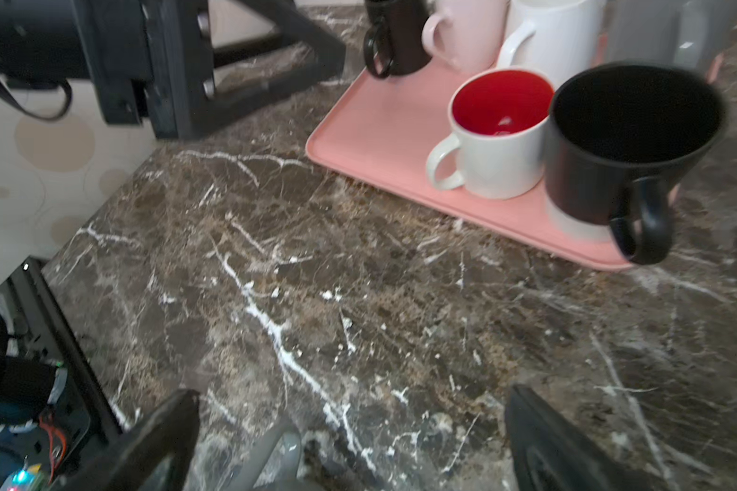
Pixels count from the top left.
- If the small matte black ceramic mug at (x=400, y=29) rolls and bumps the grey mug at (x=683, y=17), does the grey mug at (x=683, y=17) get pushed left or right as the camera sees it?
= right
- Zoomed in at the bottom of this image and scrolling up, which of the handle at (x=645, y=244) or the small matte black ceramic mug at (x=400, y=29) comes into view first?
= the handle
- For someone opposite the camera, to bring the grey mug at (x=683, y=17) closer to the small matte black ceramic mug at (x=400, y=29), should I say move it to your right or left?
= right
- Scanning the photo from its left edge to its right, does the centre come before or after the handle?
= before
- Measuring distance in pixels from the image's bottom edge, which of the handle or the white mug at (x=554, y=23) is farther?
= the white mug
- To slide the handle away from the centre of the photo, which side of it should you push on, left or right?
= left
